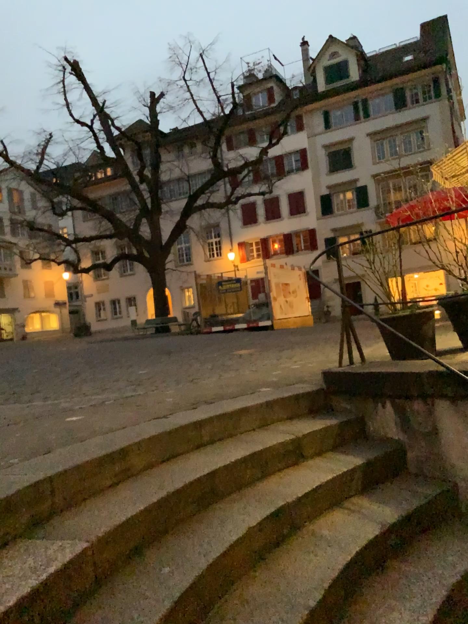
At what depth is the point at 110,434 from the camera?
9.00 feet

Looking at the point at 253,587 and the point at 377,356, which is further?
the point at 377,356

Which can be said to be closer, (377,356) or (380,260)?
(377,356)

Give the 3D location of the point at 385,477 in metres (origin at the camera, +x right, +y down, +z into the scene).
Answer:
(0.90, 1.02, 3.08)

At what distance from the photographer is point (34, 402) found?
13.9ft

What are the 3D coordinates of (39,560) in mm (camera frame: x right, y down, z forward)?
(-595, 784, 1597)

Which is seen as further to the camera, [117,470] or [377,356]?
[377,356]

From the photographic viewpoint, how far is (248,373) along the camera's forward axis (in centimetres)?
473

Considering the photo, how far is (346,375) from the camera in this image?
3361 mm

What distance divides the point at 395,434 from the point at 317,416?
0.51 meters

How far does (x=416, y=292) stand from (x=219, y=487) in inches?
87.5

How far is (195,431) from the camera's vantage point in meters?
2.94

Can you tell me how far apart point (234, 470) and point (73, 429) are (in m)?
0.99

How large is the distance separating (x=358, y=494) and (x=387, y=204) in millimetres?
2278

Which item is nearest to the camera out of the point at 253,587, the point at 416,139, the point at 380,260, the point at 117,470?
the point at 253,587

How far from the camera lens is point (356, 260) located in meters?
4.29

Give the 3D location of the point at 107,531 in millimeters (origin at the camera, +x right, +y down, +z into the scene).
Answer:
(-441, 795, 1829)

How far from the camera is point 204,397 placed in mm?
3842

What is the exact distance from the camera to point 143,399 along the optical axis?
389cm

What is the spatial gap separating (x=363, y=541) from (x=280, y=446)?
78cm

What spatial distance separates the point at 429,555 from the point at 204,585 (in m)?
1.22

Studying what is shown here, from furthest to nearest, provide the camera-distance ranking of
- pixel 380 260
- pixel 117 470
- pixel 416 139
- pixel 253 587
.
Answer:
1. pixel 380 260
2. pixel 416 139
3. pixel 117 470
4. pixel 253 587

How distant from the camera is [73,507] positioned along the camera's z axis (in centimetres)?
208
